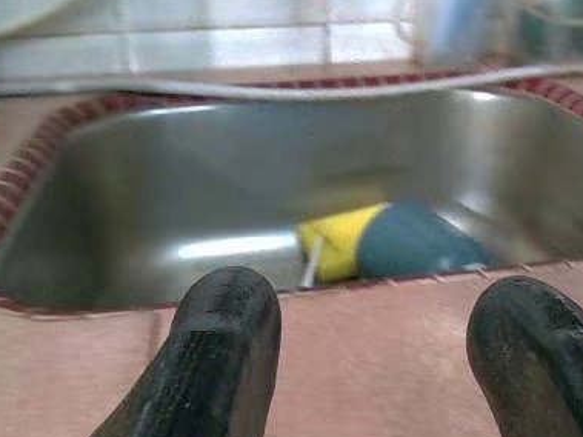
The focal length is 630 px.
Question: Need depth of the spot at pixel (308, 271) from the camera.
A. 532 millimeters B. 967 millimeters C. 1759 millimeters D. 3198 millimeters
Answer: A

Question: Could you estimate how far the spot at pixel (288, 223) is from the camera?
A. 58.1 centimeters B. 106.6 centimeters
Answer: A

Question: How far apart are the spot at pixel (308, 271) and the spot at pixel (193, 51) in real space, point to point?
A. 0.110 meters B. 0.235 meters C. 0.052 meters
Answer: B

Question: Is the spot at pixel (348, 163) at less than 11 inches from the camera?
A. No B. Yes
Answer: A

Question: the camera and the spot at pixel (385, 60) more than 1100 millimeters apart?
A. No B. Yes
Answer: A

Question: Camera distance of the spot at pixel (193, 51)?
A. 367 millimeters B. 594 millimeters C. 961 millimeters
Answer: B

